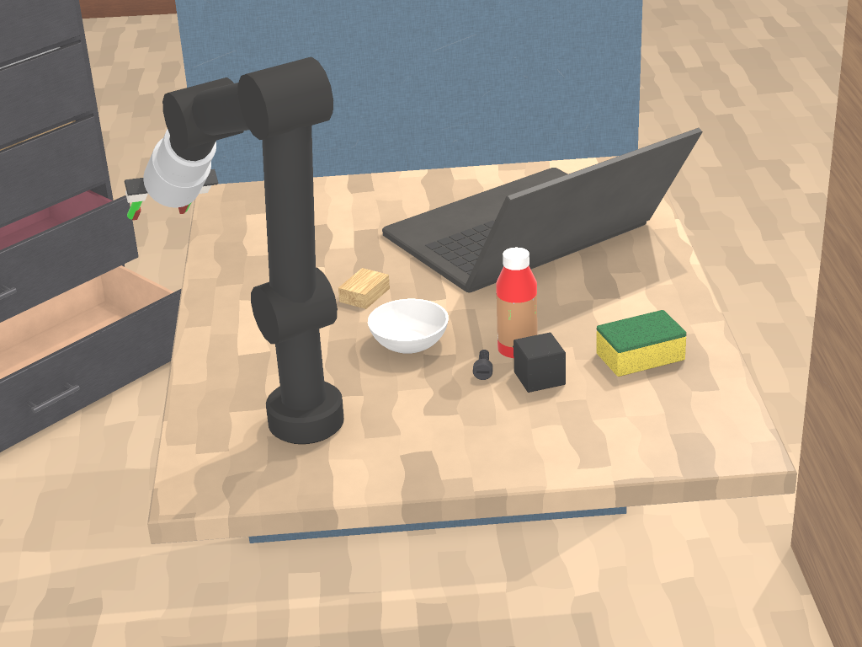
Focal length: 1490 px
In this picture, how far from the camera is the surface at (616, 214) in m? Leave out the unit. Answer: 1.93
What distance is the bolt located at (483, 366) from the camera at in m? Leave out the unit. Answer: 1.70
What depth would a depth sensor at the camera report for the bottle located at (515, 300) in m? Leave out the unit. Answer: 1.71
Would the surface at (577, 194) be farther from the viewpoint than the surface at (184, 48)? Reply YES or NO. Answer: NO
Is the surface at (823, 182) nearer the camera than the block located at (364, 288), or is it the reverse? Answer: block located at (364, 288)
